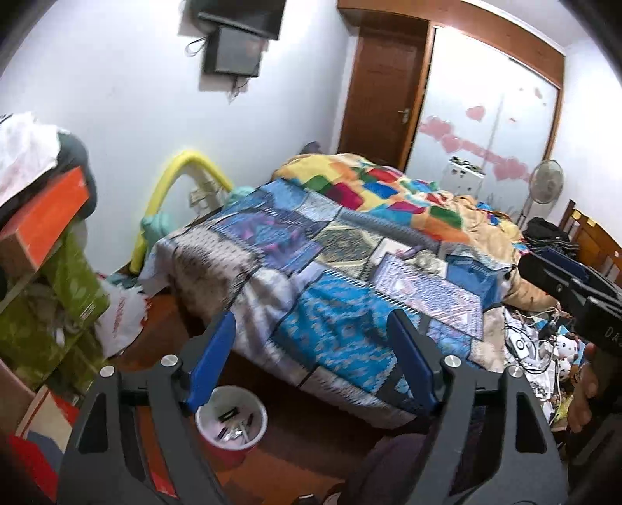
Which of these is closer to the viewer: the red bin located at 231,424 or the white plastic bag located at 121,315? the red bin
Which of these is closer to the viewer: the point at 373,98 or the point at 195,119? the point at 195,119
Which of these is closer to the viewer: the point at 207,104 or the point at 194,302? the point at 194,302
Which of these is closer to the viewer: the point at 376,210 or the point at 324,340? the point at 324,340
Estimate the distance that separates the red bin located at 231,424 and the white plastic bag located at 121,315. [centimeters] approximately 56.4 cm
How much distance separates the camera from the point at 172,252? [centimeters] approximately 50.5 cm
